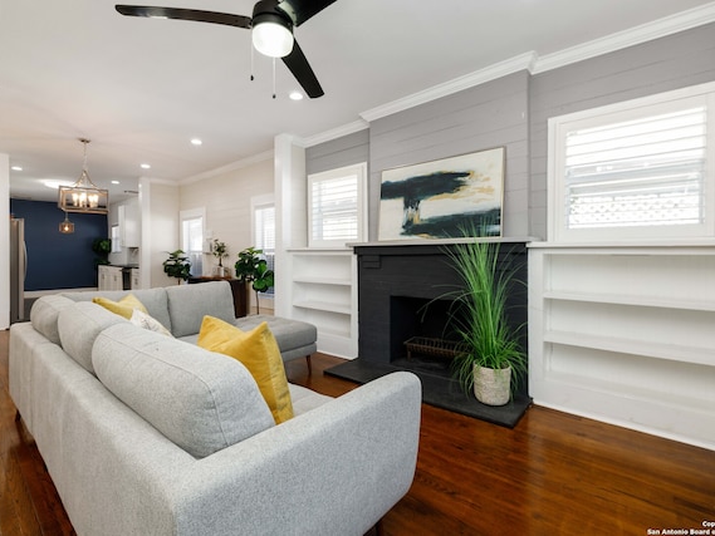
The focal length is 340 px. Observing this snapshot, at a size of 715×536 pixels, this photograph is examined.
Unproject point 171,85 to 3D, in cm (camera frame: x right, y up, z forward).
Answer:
(-174, 170, 316)

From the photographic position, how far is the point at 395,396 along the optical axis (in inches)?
49.2

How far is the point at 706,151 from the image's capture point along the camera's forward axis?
2.26 meters

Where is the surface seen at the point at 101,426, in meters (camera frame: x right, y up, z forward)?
(-0.73, -0.45, 0.97)

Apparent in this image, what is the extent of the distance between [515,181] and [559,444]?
1975 mm

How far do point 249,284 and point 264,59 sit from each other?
3.80 m

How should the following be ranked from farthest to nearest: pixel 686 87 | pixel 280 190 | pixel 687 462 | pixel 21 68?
pixel 280 190 > pixel 21 68 > pixel 686 87 > pixel 687 462

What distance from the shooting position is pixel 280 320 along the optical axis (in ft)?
11.1

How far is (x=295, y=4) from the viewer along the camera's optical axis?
1.65 metres

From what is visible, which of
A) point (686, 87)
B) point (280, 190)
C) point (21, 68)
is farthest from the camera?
point (280, 190)

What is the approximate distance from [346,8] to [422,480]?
2.87 metres

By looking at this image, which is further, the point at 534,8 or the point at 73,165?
the point at 73,165

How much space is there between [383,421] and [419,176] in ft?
8.85

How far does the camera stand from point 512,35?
8.29 feet

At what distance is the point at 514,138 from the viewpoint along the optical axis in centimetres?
288

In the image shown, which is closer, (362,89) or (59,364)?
(59,364)

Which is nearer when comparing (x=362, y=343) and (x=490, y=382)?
(x=490, y=382)

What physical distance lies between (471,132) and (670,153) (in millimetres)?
1406

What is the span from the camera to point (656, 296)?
242 centimetres

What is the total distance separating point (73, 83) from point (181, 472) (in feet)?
12.7

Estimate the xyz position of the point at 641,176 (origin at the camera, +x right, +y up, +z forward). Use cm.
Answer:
(203, 66, 247)

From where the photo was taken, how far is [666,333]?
245 cm

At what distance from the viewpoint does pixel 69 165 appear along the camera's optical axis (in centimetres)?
582
